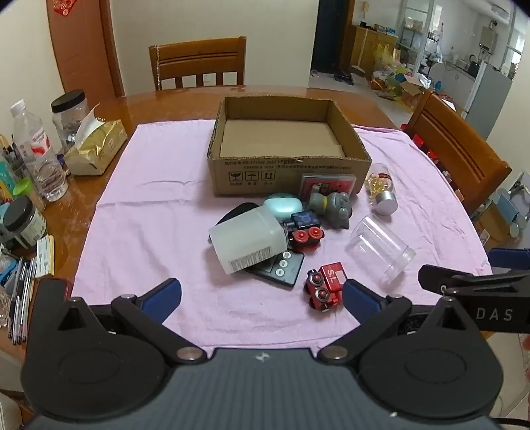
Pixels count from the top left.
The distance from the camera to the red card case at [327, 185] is 36.6 cm.
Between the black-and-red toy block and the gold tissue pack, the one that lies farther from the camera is the gold tissue pack.
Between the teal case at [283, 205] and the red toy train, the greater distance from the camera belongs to the teal case.
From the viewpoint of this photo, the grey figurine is 34.2 cm away.
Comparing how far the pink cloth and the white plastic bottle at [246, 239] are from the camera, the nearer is the white plastic bottle.
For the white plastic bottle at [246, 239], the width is 8.3 cm.
